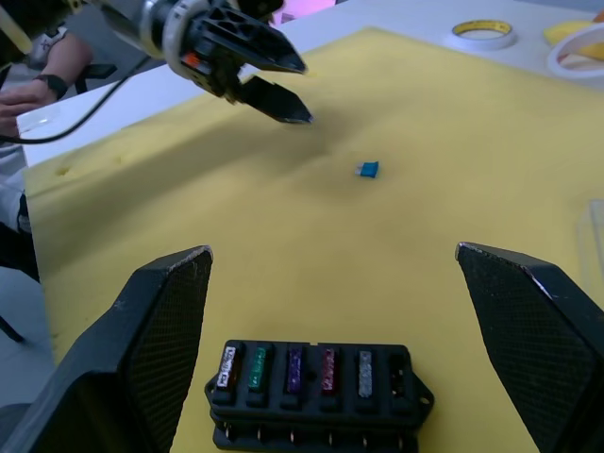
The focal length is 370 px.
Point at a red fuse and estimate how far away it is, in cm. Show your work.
Position in the image: (327, 381)
Opposite edges: (327, 349), (329, 394)
Span in the image = sqrt((329 - 327)**2 + (394 - 349)**2) = 45 px
Physical span ~ 2.0 cm
Depth = focal length * physical span / span in the image = 370 * 2.0 / 45 = 16.4 cm
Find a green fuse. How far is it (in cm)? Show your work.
Position in the image: (257, 373)
Opposite edges: (254, 391), (260, 347)
Span in the image = sqrt((260 - 254)**2 + (391 - 347)**2) = 44 px
Physical span ~ 2.0 cm
Depth = focal length * physical span / span in the image = 370 * 2.0 / 44 = 16.8 cm
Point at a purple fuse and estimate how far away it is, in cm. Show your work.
Position in the image: (294, 363)
Opposite edges: (293, 393), (294, 348)
Span in the image = sqrt((294 - 293)**2 + (393 - 348)**2) = 45 px
Physical span ~ 2.0 cm
Depth = focal length * physical span / span in the image = 370 * 2.0 / 45 = 16.4 cm
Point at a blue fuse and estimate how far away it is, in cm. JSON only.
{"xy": [368, 169], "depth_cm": 30.7}
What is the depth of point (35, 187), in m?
0.361
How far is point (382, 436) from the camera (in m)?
0.160
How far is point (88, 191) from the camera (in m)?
0.343
